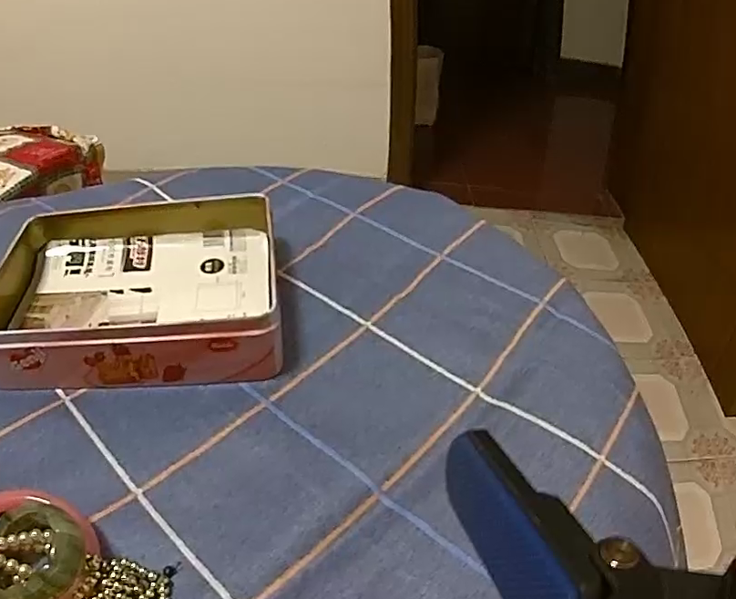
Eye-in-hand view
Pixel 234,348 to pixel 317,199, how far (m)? roughly 0.212 metres
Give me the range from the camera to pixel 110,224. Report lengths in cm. roughly 40.5 centimetres
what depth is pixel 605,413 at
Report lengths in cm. roughly 30.5 centimetres
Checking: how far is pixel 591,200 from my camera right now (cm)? roughly 180.8 centimetres
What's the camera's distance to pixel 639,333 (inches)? roughly 50.2 inches
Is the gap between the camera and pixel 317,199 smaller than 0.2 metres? no
